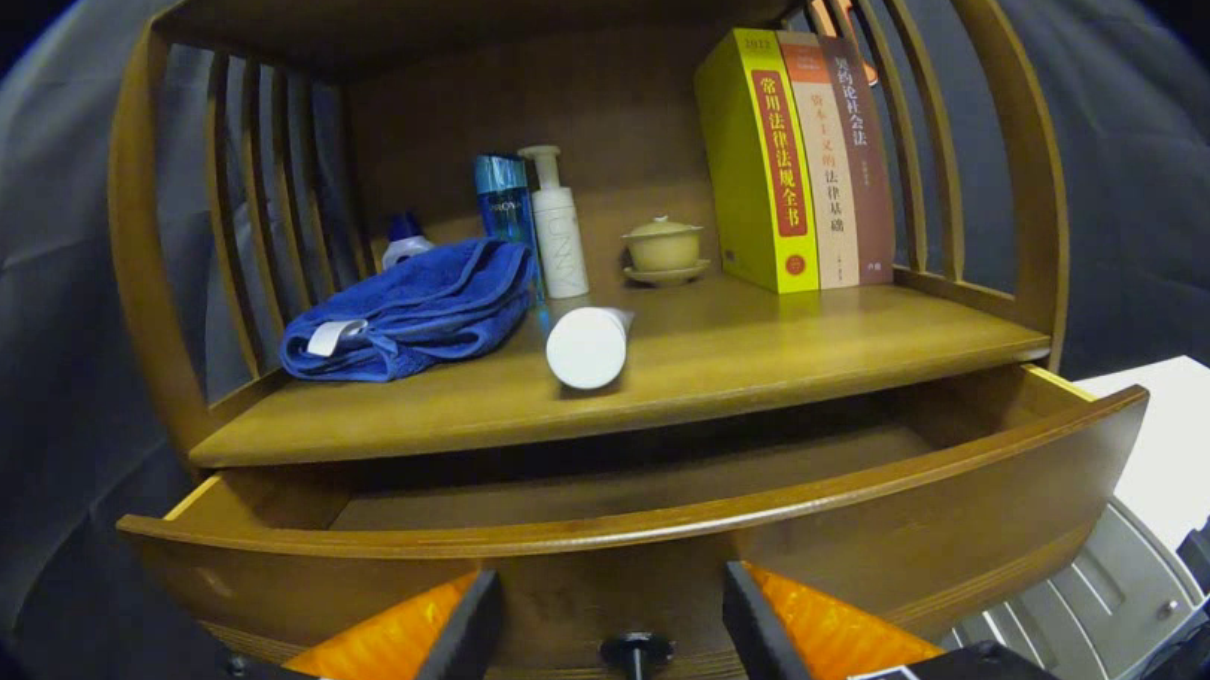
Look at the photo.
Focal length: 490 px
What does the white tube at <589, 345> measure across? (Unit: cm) 3.9
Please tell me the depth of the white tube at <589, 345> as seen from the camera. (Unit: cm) 23.3
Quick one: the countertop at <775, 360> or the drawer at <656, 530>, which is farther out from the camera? countertop
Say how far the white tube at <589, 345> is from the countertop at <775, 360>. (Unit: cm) 10.1
